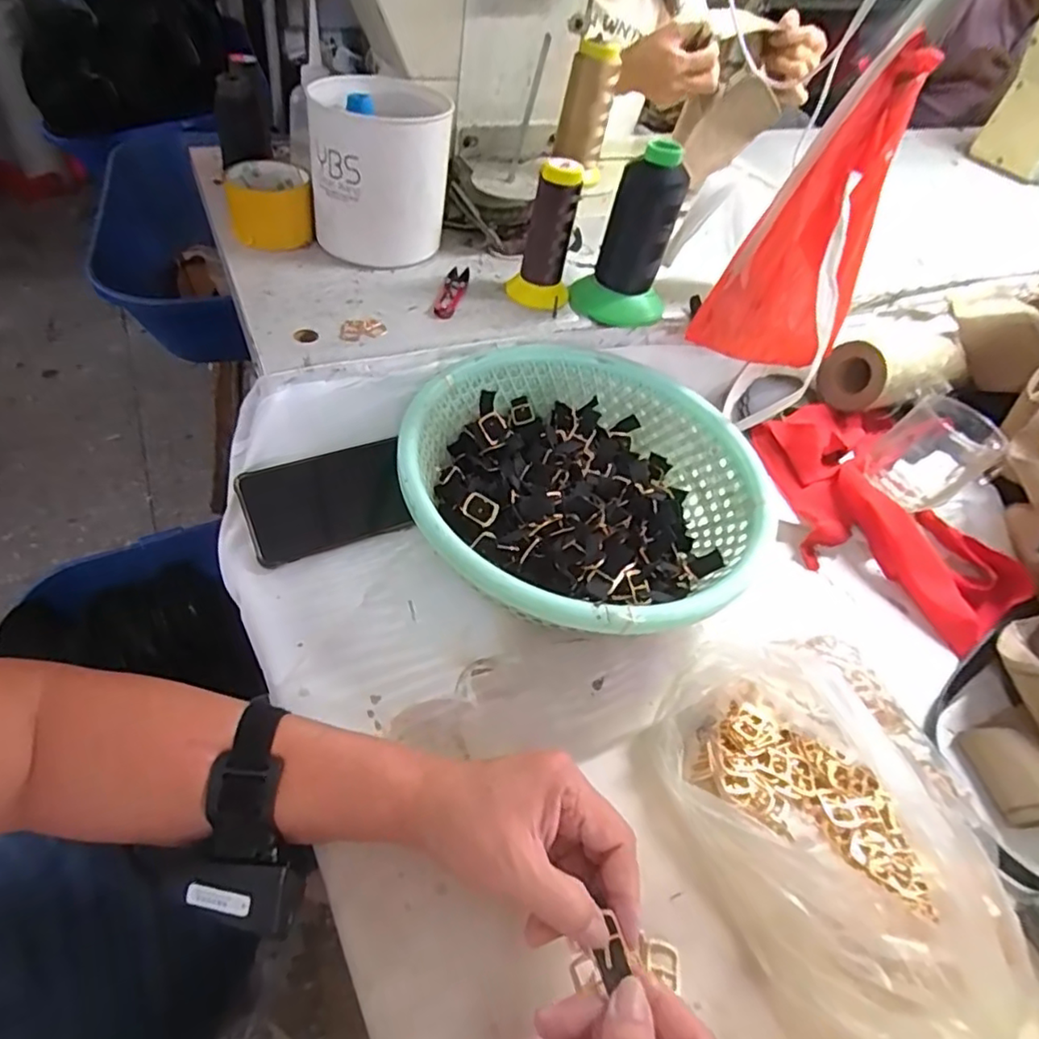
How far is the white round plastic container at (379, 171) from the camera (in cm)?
59.6
